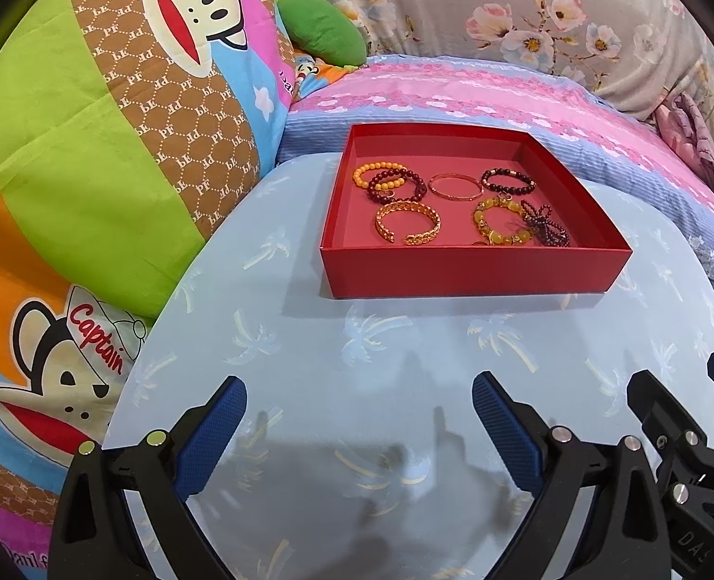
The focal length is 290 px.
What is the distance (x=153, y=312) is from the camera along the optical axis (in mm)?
233

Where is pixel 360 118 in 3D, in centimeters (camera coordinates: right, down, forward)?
(0.6, -26.1, 38.7)

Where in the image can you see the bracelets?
[406, 222]

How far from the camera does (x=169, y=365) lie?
0.184 meters

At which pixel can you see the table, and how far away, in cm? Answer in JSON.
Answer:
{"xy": [310, 335], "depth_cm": 19.4}

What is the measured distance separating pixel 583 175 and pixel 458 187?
25.9 centimetres

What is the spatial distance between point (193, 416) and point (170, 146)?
0.900 ft

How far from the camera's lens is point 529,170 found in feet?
1.006

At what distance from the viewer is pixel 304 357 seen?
0.602 feet

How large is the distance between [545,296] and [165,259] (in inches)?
13.31

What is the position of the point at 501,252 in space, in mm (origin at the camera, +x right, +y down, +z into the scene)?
(90, -23, 163)

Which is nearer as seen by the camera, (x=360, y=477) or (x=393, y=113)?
(x=360, y=477)

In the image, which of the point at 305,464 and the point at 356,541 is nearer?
the point at 356,541

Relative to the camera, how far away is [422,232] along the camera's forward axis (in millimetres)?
249

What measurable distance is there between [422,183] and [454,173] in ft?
0.168

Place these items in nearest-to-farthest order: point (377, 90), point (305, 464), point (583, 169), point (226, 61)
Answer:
point (305, 464) → point (226, 61) → point (583, 169) → point (377, 90)

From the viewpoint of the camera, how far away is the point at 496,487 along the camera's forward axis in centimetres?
11.8

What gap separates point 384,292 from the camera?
7.98 inches

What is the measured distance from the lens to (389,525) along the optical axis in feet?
0.372
